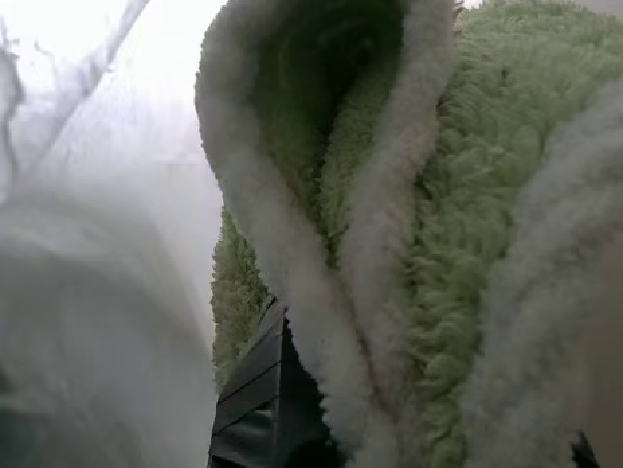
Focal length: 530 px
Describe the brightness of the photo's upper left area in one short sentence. The upper left is very bright and looks washed out.
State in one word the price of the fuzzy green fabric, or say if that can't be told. Unknown
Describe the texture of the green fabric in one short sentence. It has a fluffy, tufted pile.
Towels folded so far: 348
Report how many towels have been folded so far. 348 towels
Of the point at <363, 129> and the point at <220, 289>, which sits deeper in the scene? The point at <220, 289>, I'd say.
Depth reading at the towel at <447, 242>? About 2.2 in from the camera.
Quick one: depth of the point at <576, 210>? Roughly 2.0 in.
